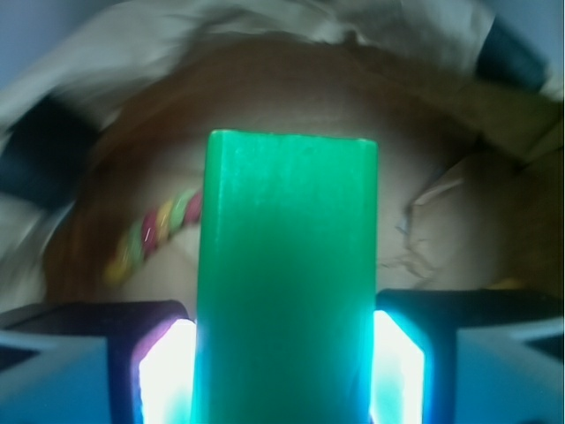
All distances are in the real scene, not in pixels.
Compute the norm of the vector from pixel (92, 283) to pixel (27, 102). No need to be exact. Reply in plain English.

The straight-line distance between pixel (92, 283) and pixel (27, 102) is 12 centimeters.

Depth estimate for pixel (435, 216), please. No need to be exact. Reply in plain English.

Pixel (435, 216) appears at a camera distance of 18 centimeters.

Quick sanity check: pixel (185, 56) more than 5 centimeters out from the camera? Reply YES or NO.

YES

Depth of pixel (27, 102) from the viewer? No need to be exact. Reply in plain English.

Pixel (27, 102) is at a depth of 8 centimeters.

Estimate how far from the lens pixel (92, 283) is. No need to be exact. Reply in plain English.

Along the camera's viewing axis, pixel (92, 283) is 18 centimeters out.

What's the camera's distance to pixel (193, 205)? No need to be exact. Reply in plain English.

Pixel (193, 205) lies at roughly 17 centimeters from the camera.

